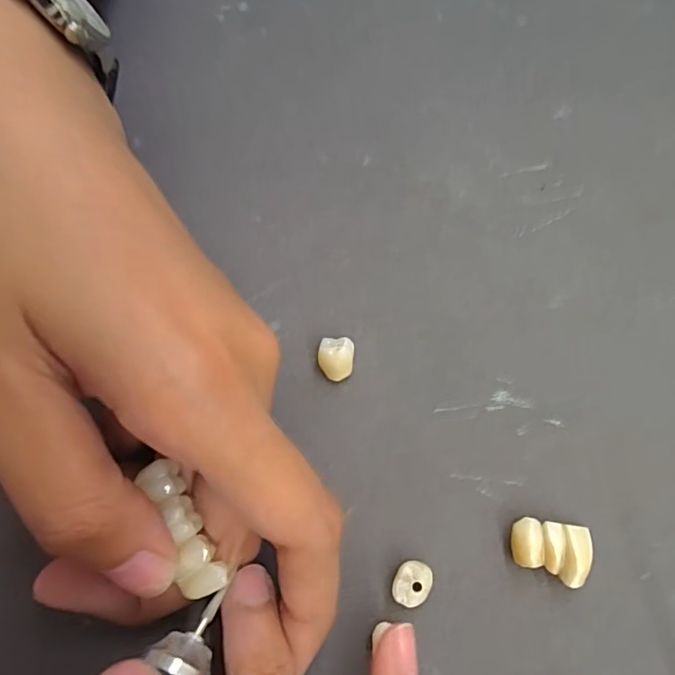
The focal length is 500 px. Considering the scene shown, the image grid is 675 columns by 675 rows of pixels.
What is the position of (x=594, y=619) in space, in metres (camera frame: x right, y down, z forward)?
(0.067, 0.072, 0.123)

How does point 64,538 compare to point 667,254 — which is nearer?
point 64,538

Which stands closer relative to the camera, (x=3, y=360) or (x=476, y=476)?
(x=3, y=360)

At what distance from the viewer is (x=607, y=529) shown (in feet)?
0.422

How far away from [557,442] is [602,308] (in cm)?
4.6

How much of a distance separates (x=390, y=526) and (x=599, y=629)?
0.059m

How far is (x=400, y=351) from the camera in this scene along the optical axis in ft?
0.501

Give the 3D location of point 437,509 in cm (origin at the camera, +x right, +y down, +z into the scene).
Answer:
(2.8, 4.7, 13.5)

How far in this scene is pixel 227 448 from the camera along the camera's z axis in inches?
4.04

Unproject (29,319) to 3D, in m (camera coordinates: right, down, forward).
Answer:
(-0.057, -0.004, 0.101)

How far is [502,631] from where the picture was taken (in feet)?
0.412

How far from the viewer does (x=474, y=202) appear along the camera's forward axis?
0.535ft

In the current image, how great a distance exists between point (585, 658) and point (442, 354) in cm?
8.6

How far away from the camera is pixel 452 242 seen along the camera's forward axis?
0.527ft

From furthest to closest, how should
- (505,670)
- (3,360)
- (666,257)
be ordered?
1. (666,257)
2. (505,670)
3. (3,360)

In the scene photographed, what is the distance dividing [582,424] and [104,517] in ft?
0.389

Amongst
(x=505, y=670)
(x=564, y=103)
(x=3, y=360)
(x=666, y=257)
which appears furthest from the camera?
(x=564, y=103)

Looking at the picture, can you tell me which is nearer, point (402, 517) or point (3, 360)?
point (3, 360)

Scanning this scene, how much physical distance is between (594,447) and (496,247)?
2.71 inches

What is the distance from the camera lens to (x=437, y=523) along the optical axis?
13.5 centimetres

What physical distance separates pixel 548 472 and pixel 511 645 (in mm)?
44

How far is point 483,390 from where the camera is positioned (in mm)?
144

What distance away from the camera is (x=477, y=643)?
0.413ft
